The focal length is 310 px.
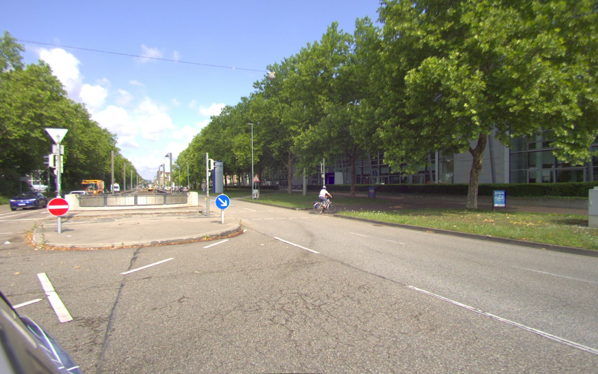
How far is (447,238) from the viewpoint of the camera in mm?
12031

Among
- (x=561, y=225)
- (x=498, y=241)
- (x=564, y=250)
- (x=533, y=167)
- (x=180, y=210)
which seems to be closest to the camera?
(x=564, y=250)

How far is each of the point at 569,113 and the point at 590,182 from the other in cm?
3700

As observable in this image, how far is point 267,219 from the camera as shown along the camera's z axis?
1796cm

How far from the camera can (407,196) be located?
110 feet

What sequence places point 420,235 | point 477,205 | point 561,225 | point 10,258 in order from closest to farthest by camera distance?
1. point 10,258
2. point 420,235
3. point 561,225
4. point 477,205

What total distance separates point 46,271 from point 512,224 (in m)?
17.9

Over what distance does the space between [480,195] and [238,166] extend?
36.7 m

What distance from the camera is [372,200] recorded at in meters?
33.2

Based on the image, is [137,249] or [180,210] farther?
[180,210]

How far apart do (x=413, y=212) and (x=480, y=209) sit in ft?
20.8

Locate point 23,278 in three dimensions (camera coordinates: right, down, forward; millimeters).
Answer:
(-5485, 1813, 6289)

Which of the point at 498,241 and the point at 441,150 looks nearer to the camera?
the point at 498,241

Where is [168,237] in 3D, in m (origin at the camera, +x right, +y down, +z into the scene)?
(-4.12, 1.65, 10.18)

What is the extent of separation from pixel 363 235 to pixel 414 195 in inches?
881

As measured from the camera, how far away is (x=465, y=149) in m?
17.0

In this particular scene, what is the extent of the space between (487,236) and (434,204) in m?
18.2

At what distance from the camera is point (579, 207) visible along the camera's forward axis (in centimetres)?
2004

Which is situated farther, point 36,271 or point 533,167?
point 533,167

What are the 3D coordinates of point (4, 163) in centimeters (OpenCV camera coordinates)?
(-3560, -268, 3811)

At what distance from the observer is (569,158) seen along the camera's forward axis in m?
36.4

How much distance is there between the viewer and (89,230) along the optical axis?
463 inches

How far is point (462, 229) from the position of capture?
1340cm
